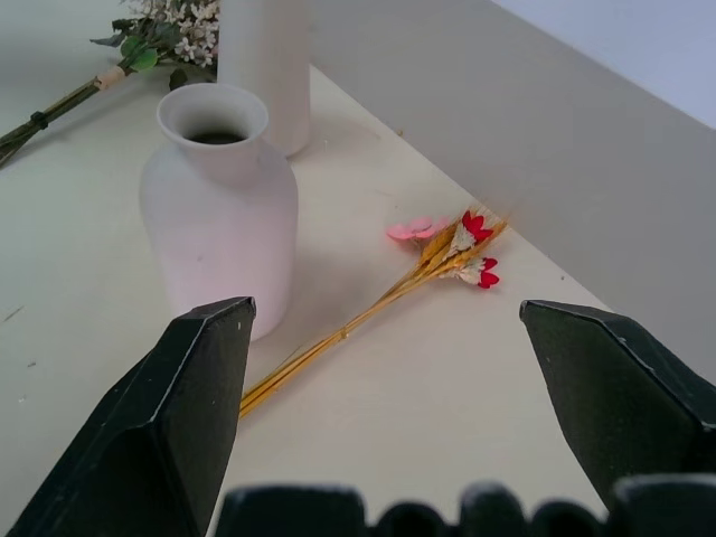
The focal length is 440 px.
[INFO] the point at 553,48 depth from viewpoint: 0.650 m
[INFO] the point at 412,187 camera depth: 0.413 m
[INFO] the point at 285,189 distance from the point at 577,342: 0.157 m
[INFO] the point at 577,342 or the point at 167,188 farther away: the point at 167,188
[INFO] the point at 615,464/the point at 285,189 closer to camera: the point at 615,464
